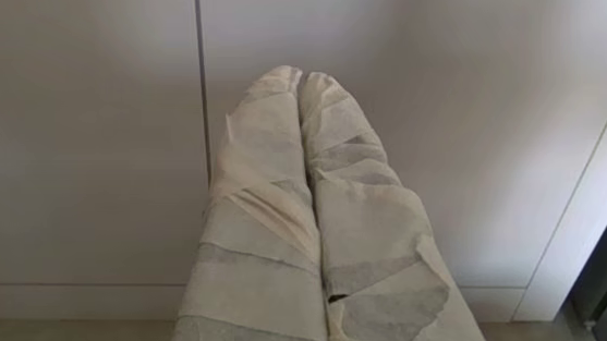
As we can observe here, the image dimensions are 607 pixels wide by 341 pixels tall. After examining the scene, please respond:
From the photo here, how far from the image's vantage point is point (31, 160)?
821 mm

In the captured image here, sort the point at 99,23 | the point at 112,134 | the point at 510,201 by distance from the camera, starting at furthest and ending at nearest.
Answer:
the point at 510,201 > the point at 112,134 > the point at 99,23

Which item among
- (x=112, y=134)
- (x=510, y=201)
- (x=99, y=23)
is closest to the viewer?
(x=99, y=23)

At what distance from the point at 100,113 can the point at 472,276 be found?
23.11 inches

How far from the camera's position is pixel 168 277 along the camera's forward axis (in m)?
1.02

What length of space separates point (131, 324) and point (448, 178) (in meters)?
0.54

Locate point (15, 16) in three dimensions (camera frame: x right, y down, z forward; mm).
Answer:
(-282, -150, 669)

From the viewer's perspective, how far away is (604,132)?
859mm

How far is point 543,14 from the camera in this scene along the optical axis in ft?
2.37

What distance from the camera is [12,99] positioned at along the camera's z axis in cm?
74.7

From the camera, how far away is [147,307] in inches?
42.63

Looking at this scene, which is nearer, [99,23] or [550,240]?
[99,23]

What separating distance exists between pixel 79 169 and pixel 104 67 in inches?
6.59

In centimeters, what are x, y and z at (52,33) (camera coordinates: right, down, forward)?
(-25.1, -13.7, 68.8)

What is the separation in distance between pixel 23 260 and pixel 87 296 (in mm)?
124

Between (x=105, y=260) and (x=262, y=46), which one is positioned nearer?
(x=262, y=46)

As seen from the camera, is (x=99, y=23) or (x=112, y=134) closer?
(x=99, y=23)

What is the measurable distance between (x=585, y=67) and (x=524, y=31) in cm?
9.1

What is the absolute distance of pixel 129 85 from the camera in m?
0.75

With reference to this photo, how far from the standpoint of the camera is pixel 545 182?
920 mm

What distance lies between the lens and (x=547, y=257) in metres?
1.05

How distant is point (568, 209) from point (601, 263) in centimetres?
17.0

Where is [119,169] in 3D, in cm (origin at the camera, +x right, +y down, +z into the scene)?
(-22.4, -0.2, 84.8)
